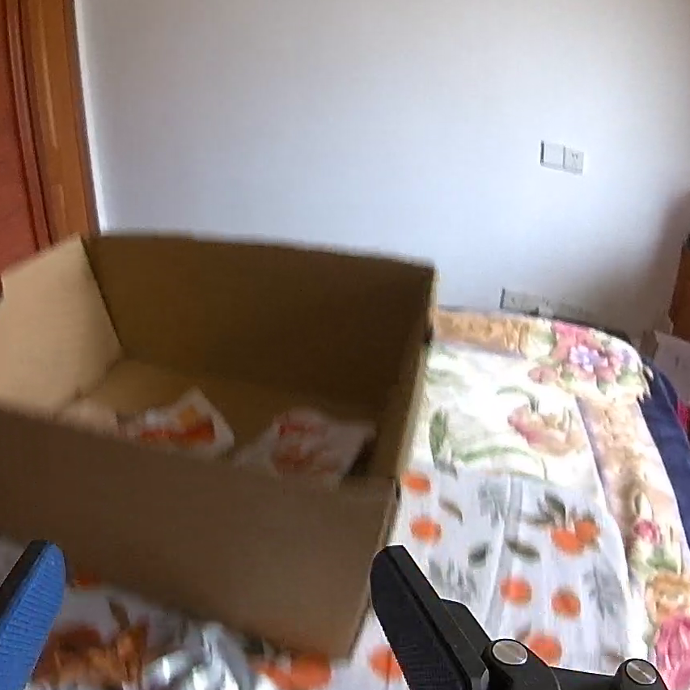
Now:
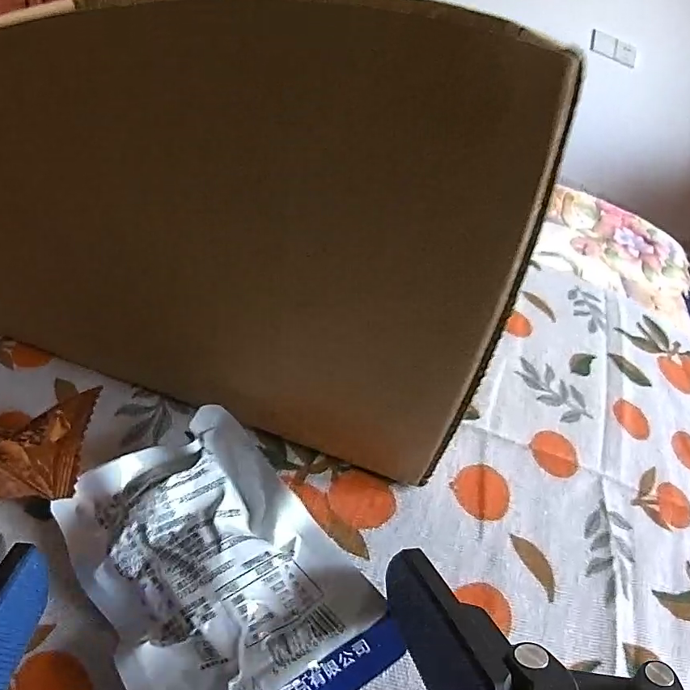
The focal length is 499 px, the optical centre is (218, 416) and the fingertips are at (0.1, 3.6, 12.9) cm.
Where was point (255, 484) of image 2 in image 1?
[243, 672]
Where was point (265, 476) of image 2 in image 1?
[249, 667]
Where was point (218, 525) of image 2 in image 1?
out of view
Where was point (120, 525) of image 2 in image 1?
out of view
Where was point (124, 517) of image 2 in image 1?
out of view
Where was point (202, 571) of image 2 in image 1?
out of view
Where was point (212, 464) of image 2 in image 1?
[217, 661]
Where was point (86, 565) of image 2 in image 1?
out of view
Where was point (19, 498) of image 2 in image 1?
[99, 683]
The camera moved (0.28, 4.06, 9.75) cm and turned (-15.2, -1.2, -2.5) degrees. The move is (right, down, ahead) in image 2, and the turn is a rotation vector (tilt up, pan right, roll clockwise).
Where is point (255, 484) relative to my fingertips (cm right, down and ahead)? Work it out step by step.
Match in image 1: (243, 672)
Lens distortion: too large to triangulate
Depth ~ 12.5 cm
Right of the camera = (x - centre x) * depth / focal length = (255 - 218) * 12.5 / 499 = 0.9 cm
Down from the camera = (y - centre y) * depth / focal length = (484 - 416) * 12.5 / 499 = 1.7 cm
From the fingertips = (right, down, depth) - fingertips = (0.9, 1.7, 12.5) - (0.1, 3.6, 12.9) = (0.8, -1.9, -0.4) cm
Would closing now pinch that exact spot? no
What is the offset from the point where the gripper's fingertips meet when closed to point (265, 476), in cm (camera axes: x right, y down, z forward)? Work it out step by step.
Match in image 1: (249, 667)
Lens distortion: too large to triangulate
Depth ~ 12.5 cm
Right of the camera = (x - centre x) * depth / focal length = (265 - 218) * 12.5 / 499 = 1.2 cm
Down from the camera = (y - centre y) * depth / focal length = (476 - 416) * 12.5 / 499 = 1.5 cm
From the fingertips = (right, down, depth) - fingertips = (1.2, 1.5, 12.5) - (0.1, 3.6, 12.9) = (1.1, -2.1, -0.4) cm
Would closing now pinch that exact spot? no
